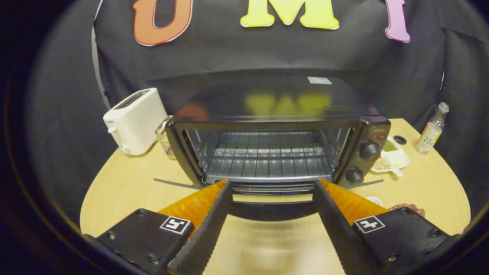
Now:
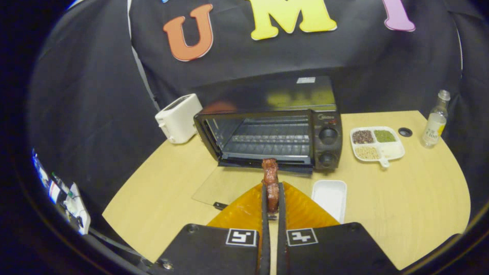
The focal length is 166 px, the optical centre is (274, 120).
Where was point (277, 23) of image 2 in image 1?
[275, 11]
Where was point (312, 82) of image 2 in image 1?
[328, 83]
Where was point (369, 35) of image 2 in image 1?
[369, 40]
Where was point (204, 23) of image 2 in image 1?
[185, 1]
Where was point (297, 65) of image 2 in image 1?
[289, 62]
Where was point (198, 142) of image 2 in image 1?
[161, 154]
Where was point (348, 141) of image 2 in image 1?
hidden
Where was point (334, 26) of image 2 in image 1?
[336, 26]
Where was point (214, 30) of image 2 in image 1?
[194, 10]
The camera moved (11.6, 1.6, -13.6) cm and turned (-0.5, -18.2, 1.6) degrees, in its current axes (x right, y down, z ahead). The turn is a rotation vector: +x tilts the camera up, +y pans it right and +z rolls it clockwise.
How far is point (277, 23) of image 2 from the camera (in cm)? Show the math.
Same point in image 1: (275, 11)
Lens distortion: too large to triangulate
Depth by eye ≈ 56.2 cm
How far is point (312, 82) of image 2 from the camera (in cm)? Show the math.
Same point in image 1: (328, 83)
Lens distortion: too large to triangulate
Depth by eye ≈ 42.1 cm
